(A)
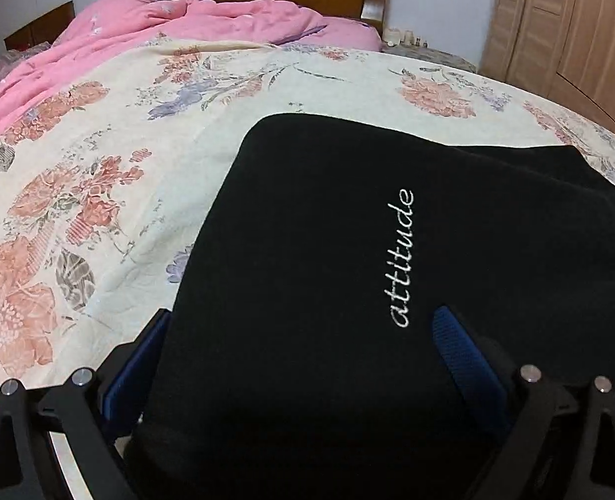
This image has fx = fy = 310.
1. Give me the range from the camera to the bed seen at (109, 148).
approximately 0.208 metres
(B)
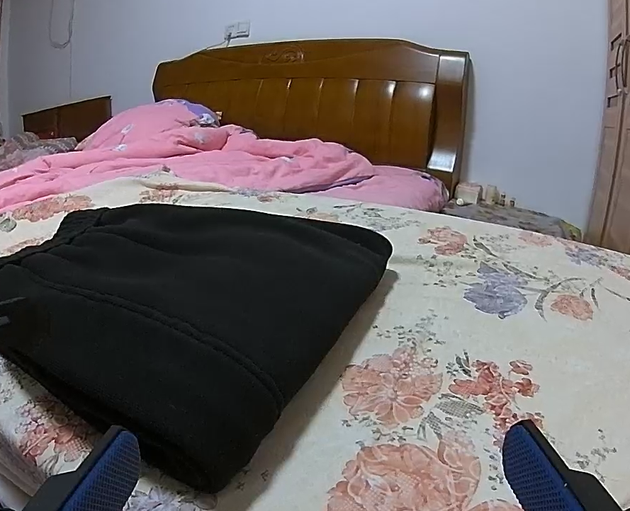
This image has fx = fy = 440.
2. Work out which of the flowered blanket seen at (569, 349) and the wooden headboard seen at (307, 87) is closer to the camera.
the flowered blanket
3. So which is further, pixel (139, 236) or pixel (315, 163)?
pixel (315, 163)
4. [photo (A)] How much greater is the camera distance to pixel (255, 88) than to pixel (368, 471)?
approximately 0.205 metres
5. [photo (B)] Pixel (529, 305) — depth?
approximately 0.362 metres
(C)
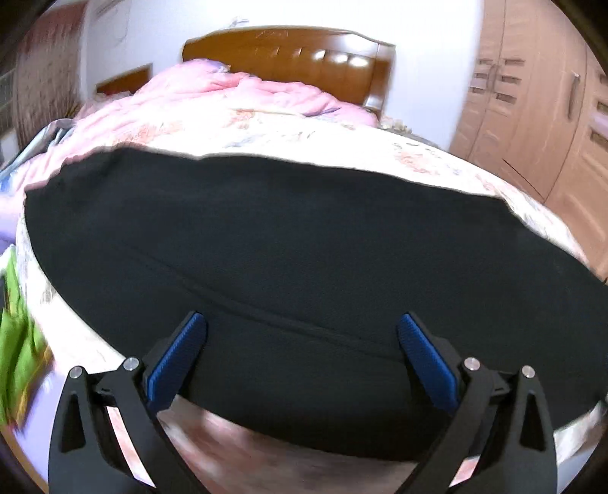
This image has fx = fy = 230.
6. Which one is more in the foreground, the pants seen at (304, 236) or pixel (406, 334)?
pixel (406, 334)
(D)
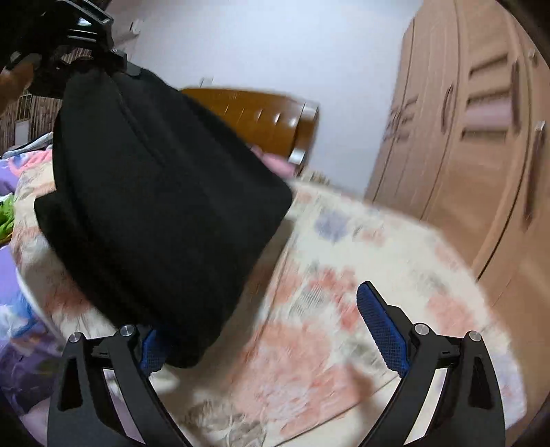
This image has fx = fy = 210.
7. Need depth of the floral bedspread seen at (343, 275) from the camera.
approximately 0.233 metres
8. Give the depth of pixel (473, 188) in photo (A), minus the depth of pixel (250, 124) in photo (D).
-1.560 metres
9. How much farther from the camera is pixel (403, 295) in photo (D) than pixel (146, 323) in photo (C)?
0.109 metres
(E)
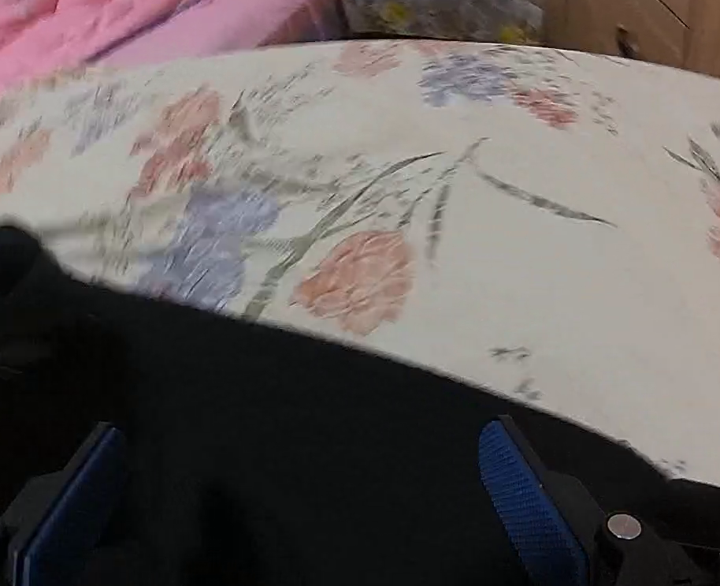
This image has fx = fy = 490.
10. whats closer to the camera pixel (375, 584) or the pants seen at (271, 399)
pixel (375, 584)
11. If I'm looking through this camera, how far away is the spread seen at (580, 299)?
approximately 0.175 metres
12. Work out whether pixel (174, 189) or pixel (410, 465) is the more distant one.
pixel (174, 189)
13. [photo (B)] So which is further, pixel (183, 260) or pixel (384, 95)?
pixel (384, 95)
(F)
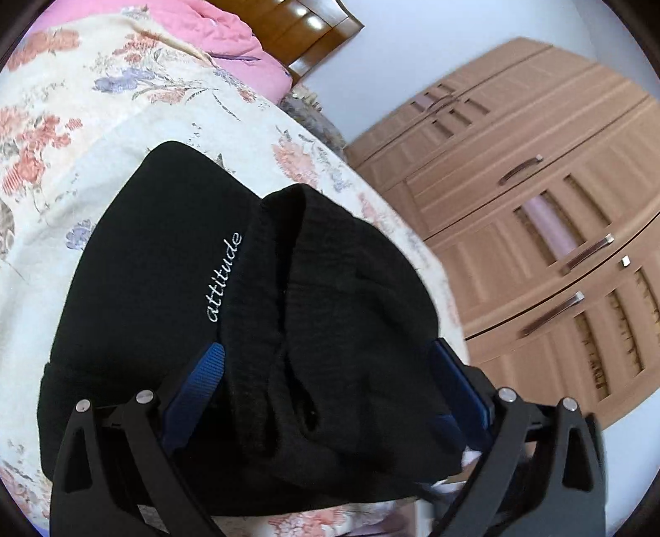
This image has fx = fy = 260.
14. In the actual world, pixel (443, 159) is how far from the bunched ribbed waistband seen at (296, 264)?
approximately 1.089 metres
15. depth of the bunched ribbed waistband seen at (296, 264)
approximately 0.162 metres
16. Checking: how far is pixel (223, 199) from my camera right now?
approximately 0.156 metres
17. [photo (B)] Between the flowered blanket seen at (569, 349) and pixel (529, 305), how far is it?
approximately 0.075 metres
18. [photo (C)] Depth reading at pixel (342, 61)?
approximately 1.194 metres
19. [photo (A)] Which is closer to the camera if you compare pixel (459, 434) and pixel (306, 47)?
pixel (459, 434)
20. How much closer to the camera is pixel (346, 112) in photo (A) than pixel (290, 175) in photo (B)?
1.078 metres
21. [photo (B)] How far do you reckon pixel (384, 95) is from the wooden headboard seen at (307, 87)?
approximately 0.378 metres
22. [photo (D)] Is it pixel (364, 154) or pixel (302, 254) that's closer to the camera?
pixel (302, 254)
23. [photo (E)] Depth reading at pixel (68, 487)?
approximately 0.074 metres
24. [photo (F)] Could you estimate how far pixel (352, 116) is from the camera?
approximately 1.589 metres
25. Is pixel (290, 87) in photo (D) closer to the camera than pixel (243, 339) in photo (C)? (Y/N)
N
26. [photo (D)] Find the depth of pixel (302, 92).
approximately 1.611 metres
